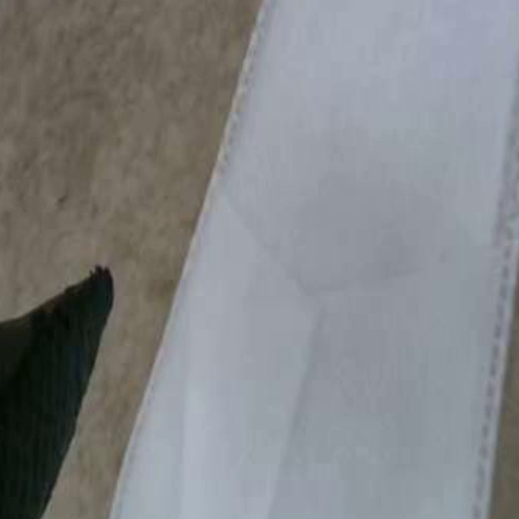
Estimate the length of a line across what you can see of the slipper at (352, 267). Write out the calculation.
Physical span ≈ 9.5 cm
Opposite edges: (191, 246), (511, 288)
Span in pixels = sqrt((511 - 191)^2 + (288 - 246)^2) = 323 px
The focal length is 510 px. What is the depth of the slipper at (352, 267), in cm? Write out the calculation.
Distance = focal length * physical span / span in pixels = 510 * 9.5 / 323 = 15.0 cm
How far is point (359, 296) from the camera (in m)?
0.142
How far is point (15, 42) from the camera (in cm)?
21.7
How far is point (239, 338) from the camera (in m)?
0.153
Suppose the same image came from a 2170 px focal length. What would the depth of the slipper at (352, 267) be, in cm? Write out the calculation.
Distance = focal length * physical span / span in pixels = 2170 * 9.5 / 323 = 63.8 cm
